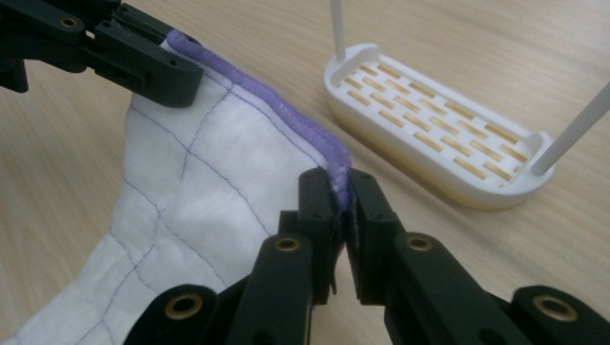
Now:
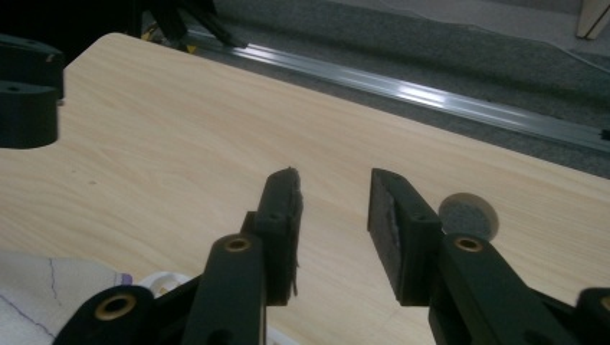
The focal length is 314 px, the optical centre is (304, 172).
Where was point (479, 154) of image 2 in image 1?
out of view
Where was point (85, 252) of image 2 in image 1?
[273, 40]
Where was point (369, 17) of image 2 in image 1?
out of view
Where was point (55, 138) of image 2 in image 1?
moved
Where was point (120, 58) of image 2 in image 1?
out of view
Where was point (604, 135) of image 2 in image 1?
out of view
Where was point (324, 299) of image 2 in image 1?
[539, 107]
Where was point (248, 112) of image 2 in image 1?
out of view
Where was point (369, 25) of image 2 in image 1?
out of view
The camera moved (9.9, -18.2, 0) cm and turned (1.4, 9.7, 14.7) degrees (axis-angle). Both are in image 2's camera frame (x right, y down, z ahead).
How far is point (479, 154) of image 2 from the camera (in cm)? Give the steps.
Match in image 1: out of view, so can't triangulate
Depth by eye ≈ 30.0 cm
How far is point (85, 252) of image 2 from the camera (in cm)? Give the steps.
Match in image 1: (273, 40)
Lens distortion: small
Without the rotation = (273, 40) rotated by (-1.4, -9.7, -14.7) degrees = (186, 63)
Shift in y = 63 - 252 = -189 px
Pixels from centre = 63 - 172 = -109 px
Depth = (focal length * move down - pixels from centre * move ahead) / shift = (314 * (-18.2) - (-109) * 0) / (-189) = (-5714.8 - 0) / (-189) = -5714.8 / (-189) = 30.2 cm
